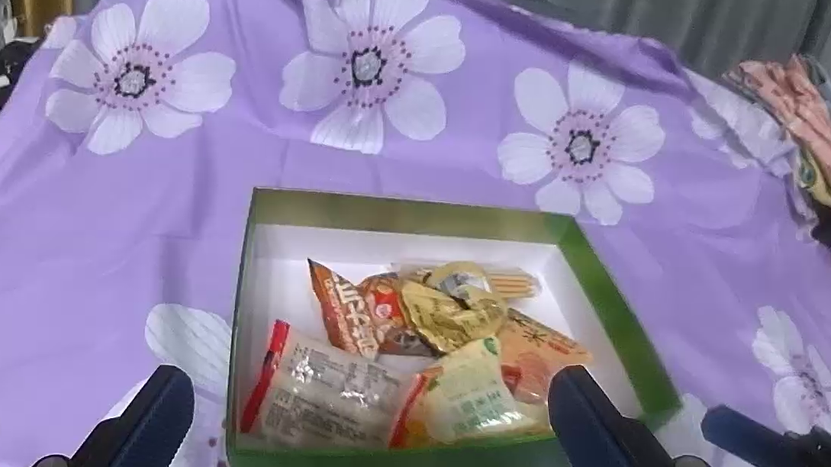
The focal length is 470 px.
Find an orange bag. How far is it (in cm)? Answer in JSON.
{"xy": [351, 312], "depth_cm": 28.8}
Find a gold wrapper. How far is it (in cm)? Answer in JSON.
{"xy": [446, 316], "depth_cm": 28.6}
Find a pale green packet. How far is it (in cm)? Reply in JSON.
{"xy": [473, 396], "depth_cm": 25.4}
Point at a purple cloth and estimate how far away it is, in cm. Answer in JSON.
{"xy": [72, 251], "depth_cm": 32.1}
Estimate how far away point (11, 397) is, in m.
0.219
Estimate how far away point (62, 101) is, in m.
0.410
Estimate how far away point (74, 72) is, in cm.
44.2
